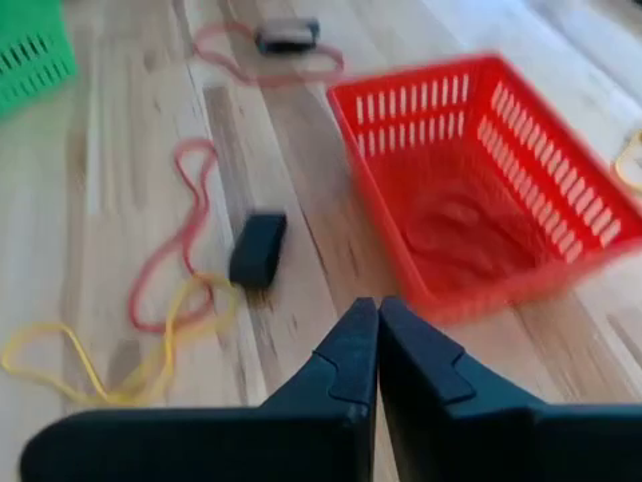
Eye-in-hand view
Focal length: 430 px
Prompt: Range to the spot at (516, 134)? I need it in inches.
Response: 10.0 in

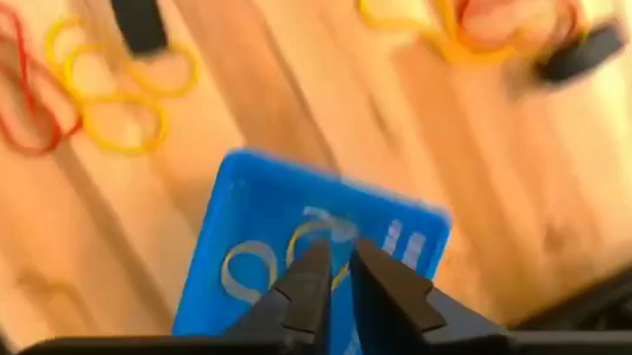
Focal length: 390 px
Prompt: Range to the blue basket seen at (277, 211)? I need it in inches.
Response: 9.2 in

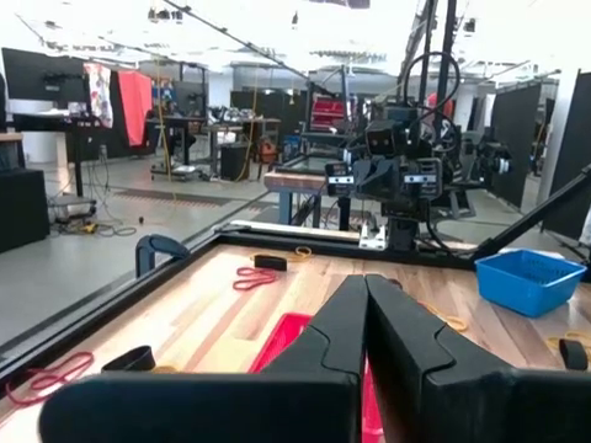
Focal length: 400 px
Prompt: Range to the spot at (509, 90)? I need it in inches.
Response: 163.0 in

